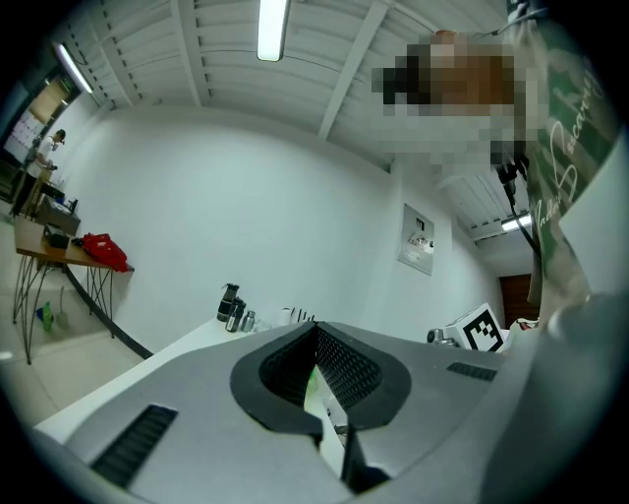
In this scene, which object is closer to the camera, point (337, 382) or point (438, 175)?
point (337, 382)

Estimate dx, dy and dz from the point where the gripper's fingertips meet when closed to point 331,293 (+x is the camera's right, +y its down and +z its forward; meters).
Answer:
(0.131, 0.296, 1.069)

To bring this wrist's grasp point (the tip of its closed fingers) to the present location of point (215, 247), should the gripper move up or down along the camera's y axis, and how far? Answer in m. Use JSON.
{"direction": "up", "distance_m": 0.081}

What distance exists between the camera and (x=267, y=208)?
1.18 meters

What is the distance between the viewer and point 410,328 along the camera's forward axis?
3.533 feet

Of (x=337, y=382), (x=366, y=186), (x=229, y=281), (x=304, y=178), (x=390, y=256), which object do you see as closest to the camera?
(x=337, y=382)

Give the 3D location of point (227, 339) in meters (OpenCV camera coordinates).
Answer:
(-0.457, 0.463, 0.648)

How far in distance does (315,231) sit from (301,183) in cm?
47.7

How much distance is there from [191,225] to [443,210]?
2.65 m

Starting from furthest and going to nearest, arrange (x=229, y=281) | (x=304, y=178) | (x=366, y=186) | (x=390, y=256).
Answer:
(x=366, y=186) → (x=304, y=178) → (x=390, y=256) → (x=229, y=281)

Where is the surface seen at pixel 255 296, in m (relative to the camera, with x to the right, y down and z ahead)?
(-0.450, 0.346, 1.051)

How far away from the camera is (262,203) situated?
1181 mm

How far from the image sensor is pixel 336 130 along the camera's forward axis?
145.8cm

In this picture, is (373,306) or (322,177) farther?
(322,177)

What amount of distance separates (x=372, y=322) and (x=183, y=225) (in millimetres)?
1746

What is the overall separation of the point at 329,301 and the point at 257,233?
799mm

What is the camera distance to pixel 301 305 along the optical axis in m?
1.11

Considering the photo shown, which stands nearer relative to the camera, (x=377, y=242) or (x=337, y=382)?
(x=337, y=382)

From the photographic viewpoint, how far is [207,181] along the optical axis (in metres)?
1.10

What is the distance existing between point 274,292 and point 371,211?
1176mm

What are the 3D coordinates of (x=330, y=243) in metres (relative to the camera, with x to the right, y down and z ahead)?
(0.136, -0.063, 1.250)

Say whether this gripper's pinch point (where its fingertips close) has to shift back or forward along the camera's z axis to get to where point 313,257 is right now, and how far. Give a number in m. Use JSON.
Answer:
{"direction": "forward", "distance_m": 1.087}

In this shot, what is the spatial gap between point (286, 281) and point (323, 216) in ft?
2.08

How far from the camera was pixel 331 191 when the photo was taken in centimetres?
134.2

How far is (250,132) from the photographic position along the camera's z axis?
1268mm

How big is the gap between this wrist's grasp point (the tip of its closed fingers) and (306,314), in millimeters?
1096

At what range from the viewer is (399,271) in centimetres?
113.0
